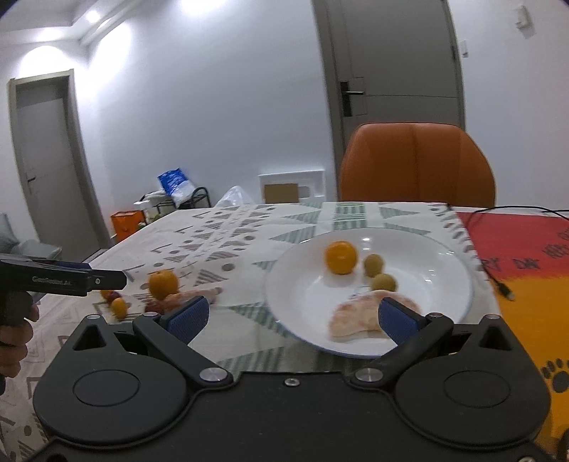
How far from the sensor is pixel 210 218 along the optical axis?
0.567 meters

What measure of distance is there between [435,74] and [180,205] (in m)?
2.028

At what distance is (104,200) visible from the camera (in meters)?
2.302

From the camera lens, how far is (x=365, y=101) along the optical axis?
1.451 m

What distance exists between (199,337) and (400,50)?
1.759m

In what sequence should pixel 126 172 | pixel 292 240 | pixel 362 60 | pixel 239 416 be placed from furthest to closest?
pixel 126 172
pixel 362 60
pixel 292 240
pixel 239 416

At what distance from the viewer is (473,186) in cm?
62.6

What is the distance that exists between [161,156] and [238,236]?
1.969 m

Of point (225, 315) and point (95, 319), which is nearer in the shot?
point (95, 319)

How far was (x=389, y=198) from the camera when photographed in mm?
715

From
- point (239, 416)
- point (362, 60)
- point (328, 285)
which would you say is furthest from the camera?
point (362, 60)

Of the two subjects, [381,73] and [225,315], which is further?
[381,73]

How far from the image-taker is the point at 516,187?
83.0 cm

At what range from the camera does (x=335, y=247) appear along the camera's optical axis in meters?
0.304

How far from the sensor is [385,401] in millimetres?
47

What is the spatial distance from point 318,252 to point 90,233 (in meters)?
2.943

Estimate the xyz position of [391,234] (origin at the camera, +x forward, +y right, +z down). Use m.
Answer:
(0.317, 0.124, 0.000)

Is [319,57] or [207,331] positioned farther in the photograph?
[319,57]

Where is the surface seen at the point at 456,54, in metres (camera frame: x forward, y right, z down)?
(1.125, 1.020, -1.124)

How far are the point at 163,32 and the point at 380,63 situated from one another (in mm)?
1716

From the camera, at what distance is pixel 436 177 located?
0.695 meters

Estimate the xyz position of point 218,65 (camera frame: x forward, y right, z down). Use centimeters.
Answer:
(156.4, -52.8, -120.3)

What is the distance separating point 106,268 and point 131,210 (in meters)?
2.315
